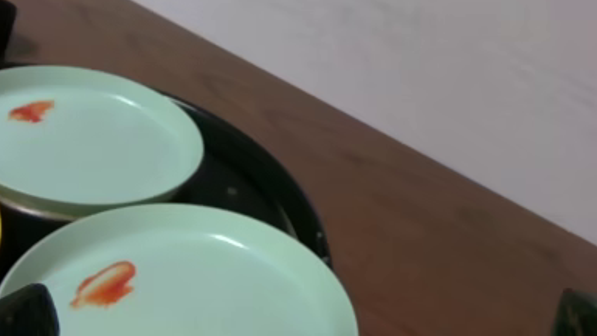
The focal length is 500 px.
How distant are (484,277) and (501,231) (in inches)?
3.97

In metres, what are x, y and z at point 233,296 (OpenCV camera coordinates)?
(-0.040, 0.080, 0.315)

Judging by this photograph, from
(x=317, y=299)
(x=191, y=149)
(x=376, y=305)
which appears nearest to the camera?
(x=317, y=299)

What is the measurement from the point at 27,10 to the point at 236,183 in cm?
35.1

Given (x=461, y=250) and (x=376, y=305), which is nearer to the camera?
(x=376, y=305)

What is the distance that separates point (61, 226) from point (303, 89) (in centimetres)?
39.8

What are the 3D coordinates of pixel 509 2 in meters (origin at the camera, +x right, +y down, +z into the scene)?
(0.225, -0.178, 0.530)

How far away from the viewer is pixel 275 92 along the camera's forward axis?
62.0 centimetres

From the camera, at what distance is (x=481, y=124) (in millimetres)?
593

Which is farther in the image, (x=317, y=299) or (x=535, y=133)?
(x=535, y=133)

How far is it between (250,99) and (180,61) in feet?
0.333

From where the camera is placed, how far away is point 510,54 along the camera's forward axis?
1.808 ft

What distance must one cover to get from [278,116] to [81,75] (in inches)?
8.39

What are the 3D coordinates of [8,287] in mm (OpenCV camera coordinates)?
(-146, 60, 253)

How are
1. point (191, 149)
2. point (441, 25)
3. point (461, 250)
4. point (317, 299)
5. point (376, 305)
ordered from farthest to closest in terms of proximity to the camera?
point (441, 25) → point (461, 250) → point (191, 149) → point (376, 305) → point (317, 299)

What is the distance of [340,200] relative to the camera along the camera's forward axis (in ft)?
1.542

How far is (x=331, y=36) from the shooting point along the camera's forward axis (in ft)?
2.025

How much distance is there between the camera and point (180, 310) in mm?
295

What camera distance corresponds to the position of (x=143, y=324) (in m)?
0.278

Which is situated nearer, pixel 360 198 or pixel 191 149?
pixel 191 149

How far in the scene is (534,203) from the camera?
0.605 metres

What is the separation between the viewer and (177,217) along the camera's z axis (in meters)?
0.343

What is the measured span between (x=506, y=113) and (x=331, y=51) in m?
0.220
